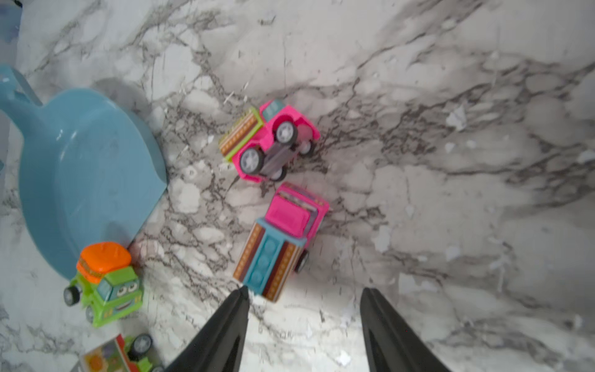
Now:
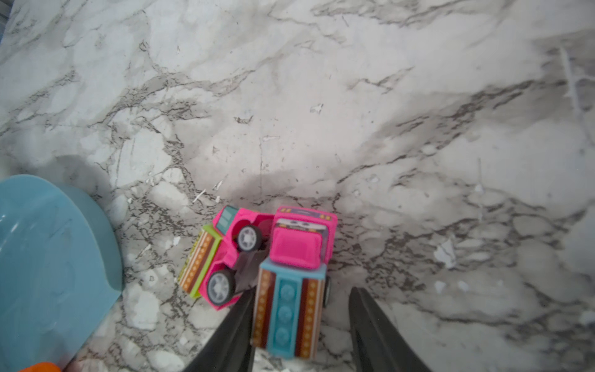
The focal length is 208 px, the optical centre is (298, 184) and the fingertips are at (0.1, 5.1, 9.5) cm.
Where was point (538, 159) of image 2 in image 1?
[558, 18]
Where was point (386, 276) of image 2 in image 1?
[400, 145]
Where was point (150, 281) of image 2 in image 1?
[190, 175]
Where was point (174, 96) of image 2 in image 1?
[199, 8]
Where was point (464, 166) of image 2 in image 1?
[482, 36]
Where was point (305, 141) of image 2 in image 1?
[327, 33]
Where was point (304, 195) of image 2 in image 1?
[326, 84]
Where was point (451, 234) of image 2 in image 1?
[464, 100]
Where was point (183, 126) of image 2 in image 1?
[209, 35]
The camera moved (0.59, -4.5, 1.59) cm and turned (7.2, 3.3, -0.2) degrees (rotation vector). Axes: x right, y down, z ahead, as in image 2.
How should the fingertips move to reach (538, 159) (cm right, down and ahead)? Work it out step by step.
Same point in image 1: (558, 18)
Lens distortion: small, but non-square pixels can throw off triangulation
Depth ≈ 8.9 cm
Right of the camera = (x − centre x) × depth / focal length = (538 − 298) × 8.9 / 208 = 10.3 cm
Down from the camera = (y − centre y) × depth / focal length = (159 − 184) × 8.9 / 208 = -1.1 cm
From the fingertips = (right, down, depth) − fingertips = (10.3, -1.1, 8.9) − (0.1, 5.1, 9.5) = (10.2, -6.2, -0.6) cm
Would the fingertips close on that exact spot? no
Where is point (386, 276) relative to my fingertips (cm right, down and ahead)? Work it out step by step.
Same point in image 1: (400, 145)
Lens distortion: small
With the camera's turn undone = (400, 145) rotated by (-7.2, -3.3, 0.2) degrees = (384, 173)
Shift in y = 173 − 276 = -103 px
Pixels from centre = 173 − 184 = -11 px
Depth = (focal length × move down − pixels from centre × move ahead) / shift = (208 × (-4.5) − (-11) × 1.59) / (-103) = (-936 − (-17.49)) / (-103) = -918.51 / (-103) = 8.9 cm
Right of the camera ≈ 3.7 cm
Down from the camera ≈ 3.7 cm
From the fingertips = (right, down, depth) − fingertips = (3.7, 3.7, 8.9) − (0.1, 5.1, 9.5) = (3.6, -1.4, -0.6) cm
Would the fingertips close on that exact spot? maybe
